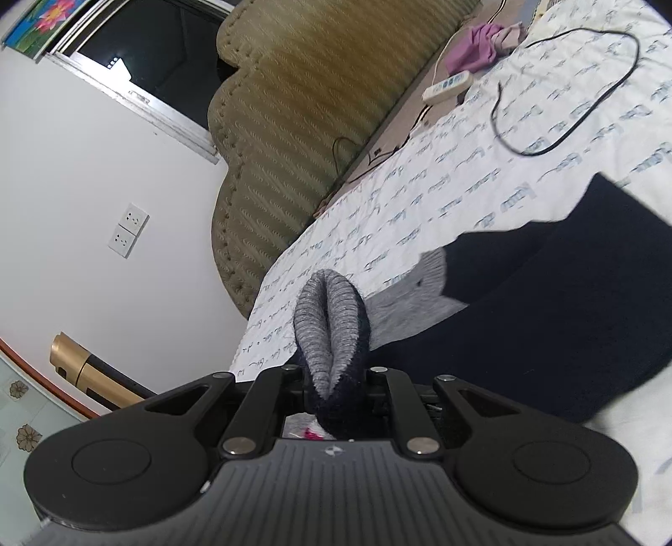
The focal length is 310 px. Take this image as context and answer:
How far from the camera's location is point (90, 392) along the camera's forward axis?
2.383 feet

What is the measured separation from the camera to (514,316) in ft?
0.622

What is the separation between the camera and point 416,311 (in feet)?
0.987

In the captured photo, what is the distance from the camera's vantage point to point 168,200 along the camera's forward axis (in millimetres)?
956

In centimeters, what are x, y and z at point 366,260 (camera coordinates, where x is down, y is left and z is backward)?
(-3.1, -4.9, -46.1)

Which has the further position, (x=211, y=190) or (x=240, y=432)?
(x=211, y=190)

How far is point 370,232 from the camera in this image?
501mm

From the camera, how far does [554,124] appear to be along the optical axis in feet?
0.833

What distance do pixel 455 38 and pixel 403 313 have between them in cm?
144.7

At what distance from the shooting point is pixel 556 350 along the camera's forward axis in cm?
15.0

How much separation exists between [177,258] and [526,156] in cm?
103.6

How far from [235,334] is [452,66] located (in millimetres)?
1144

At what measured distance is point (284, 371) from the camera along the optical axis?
10.1 centimetres

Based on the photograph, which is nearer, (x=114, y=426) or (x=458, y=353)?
(x=114, y=426)

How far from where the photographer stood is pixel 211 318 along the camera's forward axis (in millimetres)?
1044

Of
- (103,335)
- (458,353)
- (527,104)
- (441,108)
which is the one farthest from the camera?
(103,335)

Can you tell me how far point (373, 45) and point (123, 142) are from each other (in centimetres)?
105.6

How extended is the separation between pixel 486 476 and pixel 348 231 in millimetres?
547

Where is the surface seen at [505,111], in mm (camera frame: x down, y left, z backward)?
(-242, -248, -349)

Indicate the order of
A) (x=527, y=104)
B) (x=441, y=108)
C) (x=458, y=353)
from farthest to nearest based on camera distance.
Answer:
(x=441, y=108), (x=527, y=104), (x=458, y=353)

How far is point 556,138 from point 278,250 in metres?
0.906

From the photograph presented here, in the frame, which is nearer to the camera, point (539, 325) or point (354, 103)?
point (539, 325)

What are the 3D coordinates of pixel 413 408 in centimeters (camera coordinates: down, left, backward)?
(3.3, -2.1, -7.4)
